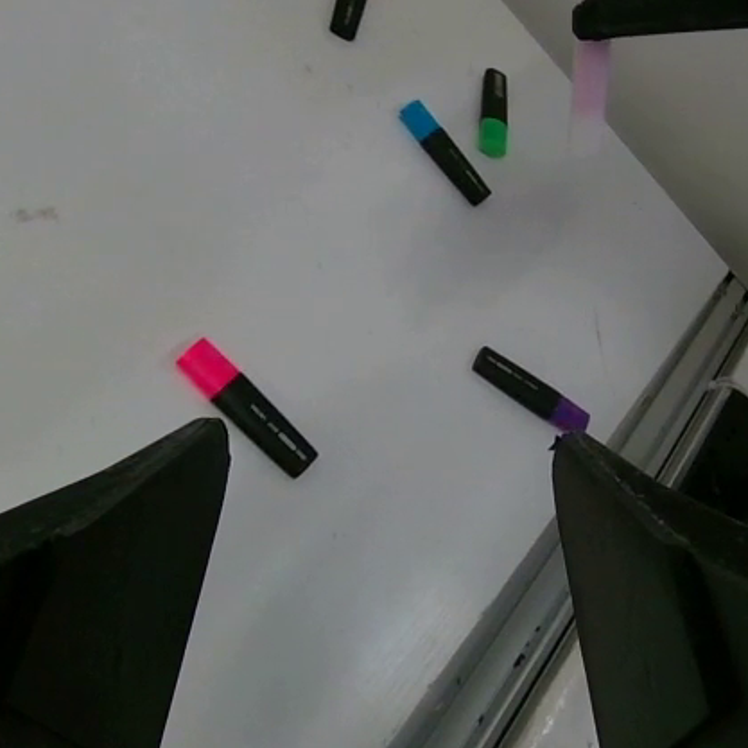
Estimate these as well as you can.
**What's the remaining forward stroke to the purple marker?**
259mm

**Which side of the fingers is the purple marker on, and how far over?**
Right: 70mm

